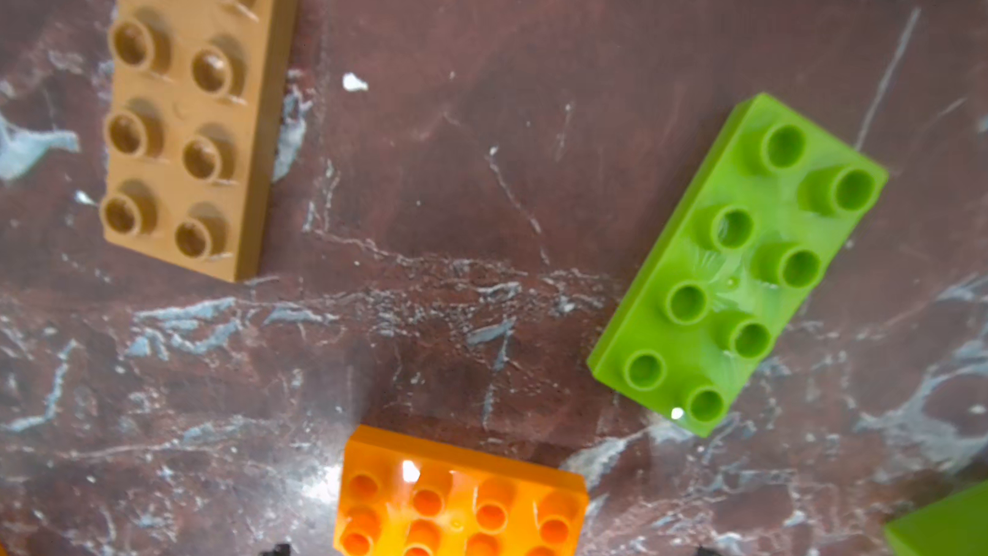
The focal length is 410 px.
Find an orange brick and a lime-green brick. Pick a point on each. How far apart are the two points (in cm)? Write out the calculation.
Orange brick: at (446, 509), depth ≈ 9.9 cm
Lime-green brick: at (781, 193), depth ≈ 8.5 cm
Offset in the image plane ≈ 9.7 cm
Depth offset = 9.9 - 8.5 = 1.4 cm
Distance = sqrt(offset in the image plane^2 + depth offset^2) = sqrt(9.7^2 + 1.4^2) = 9.8 cm
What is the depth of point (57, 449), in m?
0.12
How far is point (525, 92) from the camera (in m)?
0.09
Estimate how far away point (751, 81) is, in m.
0.09
